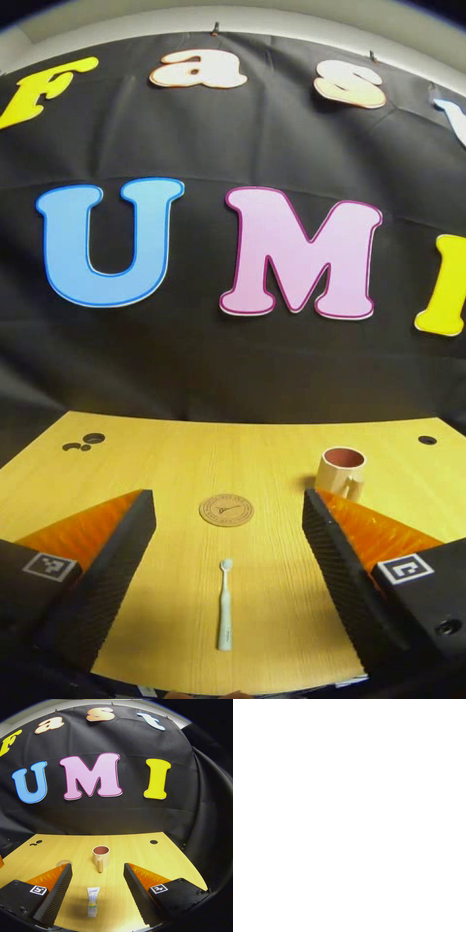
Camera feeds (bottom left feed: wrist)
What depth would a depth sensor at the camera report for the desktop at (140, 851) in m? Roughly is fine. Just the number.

0.55

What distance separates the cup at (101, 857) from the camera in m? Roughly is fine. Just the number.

0.40

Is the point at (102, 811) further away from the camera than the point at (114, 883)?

yes

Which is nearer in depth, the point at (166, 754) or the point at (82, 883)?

point at (82, 883)

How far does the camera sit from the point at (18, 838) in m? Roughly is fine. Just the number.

0.63

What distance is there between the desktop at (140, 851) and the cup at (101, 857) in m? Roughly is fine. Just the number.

0.25

